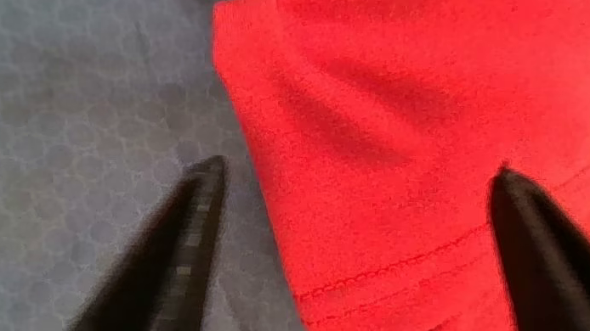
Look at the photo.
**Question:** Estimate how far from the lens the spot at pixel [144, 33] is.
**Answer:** 14.5 cm

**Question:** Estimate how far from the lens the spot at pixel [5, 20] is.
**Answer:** 13.6 cm

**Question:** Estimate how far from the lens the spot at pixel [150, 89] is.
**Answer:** 14.8 cm

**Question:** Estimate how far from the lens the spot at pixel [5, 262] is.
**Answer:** 14.6 cm

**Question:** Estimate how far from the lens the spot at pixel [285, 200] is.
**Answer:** 14.8 cm

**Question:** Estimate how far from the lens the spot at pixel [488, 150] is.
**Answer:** 15.6 cm

